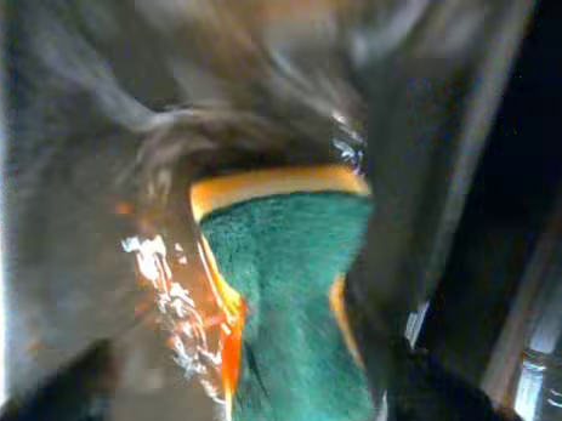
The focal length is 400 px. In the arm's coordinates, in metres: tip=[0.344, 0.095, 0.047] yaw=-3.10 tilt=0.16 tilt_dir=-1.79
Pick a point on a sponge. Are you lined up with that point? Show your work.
Sponge: pixel (287, 302)
Going straight down, the gripper lands at: (247, 305)
Error right in the image ≈ 0.012 m
Error up in the image ≈ 0.000 m
Image right, in the arm's axes = (cos(yaw), sin(yaw)) = (cos(-3.10), sin(-3.10)) = (-0.999, -0.042)
Image up, in the arm's axes = (-sin(yaw), cos(yaw)) = (0.042, -0.999)
Move = error right × image right + error up × image up = 0.012 × (-0.999, -0.042) + 0.000 × (0.042, -0.999) = (-0.012, -0.001) m
Goal = tip + move = (0.344, 0.095) + (-0.012, -0.001) = (0.332, 0.094) m
Distance to move = √((-0.012)² + (-0.001)²) = 0.012 m
Lined up (within 0.02 m)? 0.012 < 0.02, so yes
